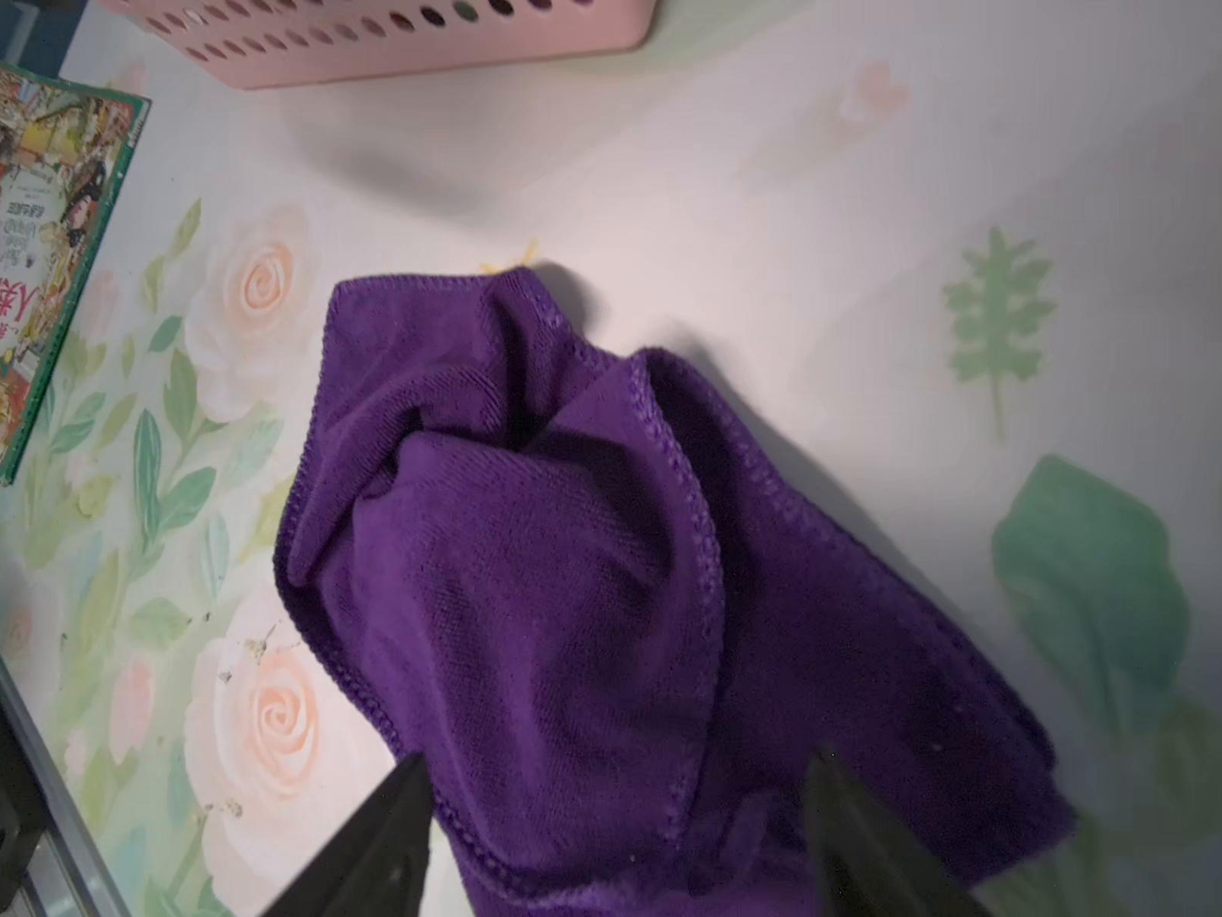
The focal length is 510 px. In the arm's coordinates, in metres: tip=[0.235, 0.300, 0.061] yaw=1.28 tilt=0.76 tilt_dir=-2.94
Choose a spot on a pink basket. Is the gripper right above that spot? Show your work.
Pink basket: at (262, 43)
Where the gripper would land: (652, 727)
Offset right in the picture ≈ -0.159 m
Offset up in the picture ≈ 0.232 m
Picture right, in the arm's axes = (cos(yaw), sin(yaw)) = (cos(1.28), sin(1.28)) = (0.287, 0.958)
Picture up, in the arm's axes = (-sin(yaw), cos(yaw)) = (-0.958, 0.287)
Move = offset right * picture right + offset up * picture up = -0.159 * (0.287, 0.958) + 0.232 * (-0.958, 0.287) = (-0.268, -0.086) m
New position = tip + move = (0.235, 0.300) + (-0.268, -0.086) = (-0.033, 0.214) m
Length of the move = sqrt((-0.268)^2 + (-0.086)^2) = 0.281 m
Lined up (within 0.02 m)? 0.281 >= 0.02, so no
